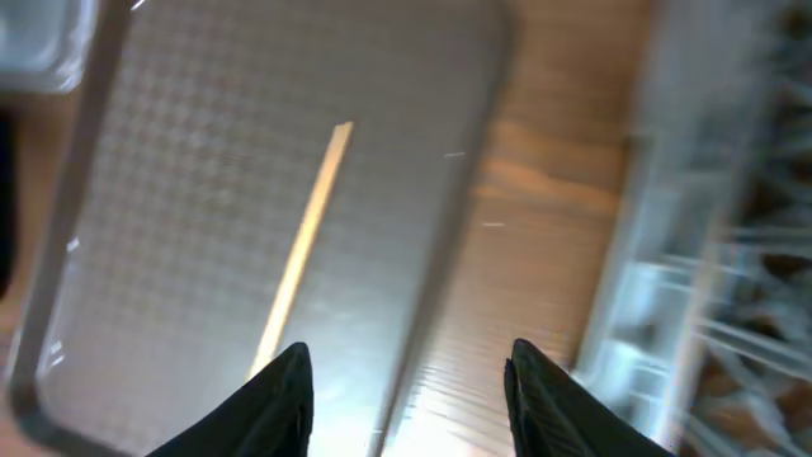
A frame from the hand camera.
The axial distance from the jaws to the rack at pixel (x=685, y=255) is 13.9 cm.
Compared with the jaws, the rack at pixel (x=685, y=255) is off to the right.
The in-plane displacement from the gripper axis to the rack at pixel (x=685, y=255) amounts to 16.4 cm right and 4.3 cm down.
